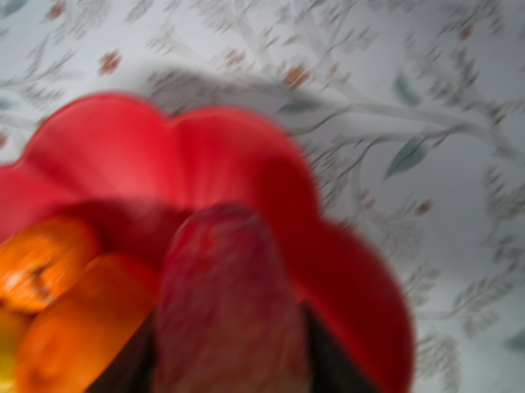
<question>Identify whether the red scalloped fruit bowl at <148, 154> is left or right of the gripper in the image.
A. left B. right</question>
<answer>A.</answer>
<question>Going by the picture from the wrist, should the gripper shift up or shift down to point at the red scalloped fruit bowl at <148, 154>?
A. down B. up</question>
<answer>B.</answer>
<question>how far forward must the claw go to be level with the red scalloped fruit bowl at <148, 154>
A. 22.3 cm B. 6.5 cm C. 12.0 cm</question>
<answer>B.</answer>
